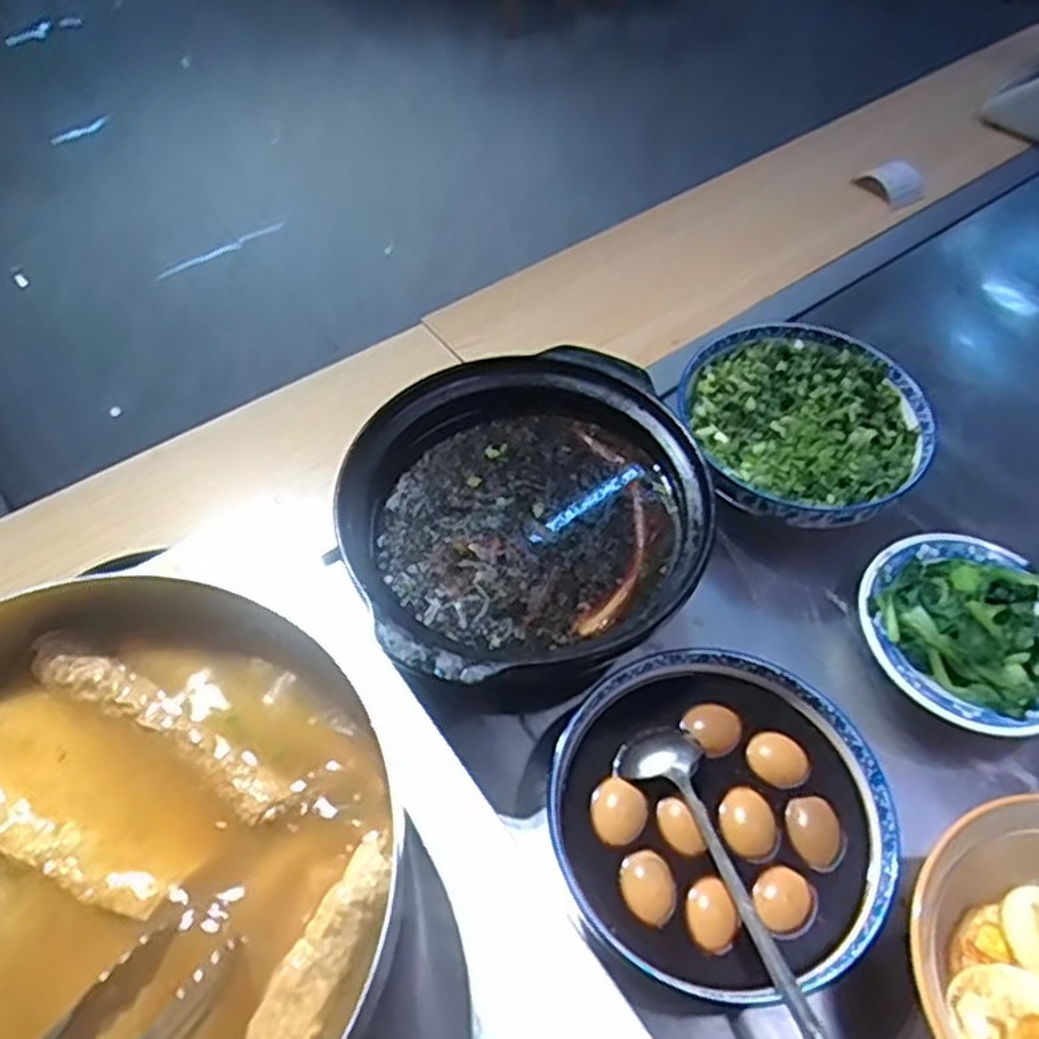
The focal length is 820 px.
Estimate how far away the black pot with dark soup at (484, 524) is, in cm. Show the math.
Endpoints: (334, 526), (716, 526)
Physical size ≈ 30.9 cm
Size in the image = 716 - 334 = 382 px
Depth = focal length * physical size / size in the image = 820 * 30.9 / 382 = 66.3 cm
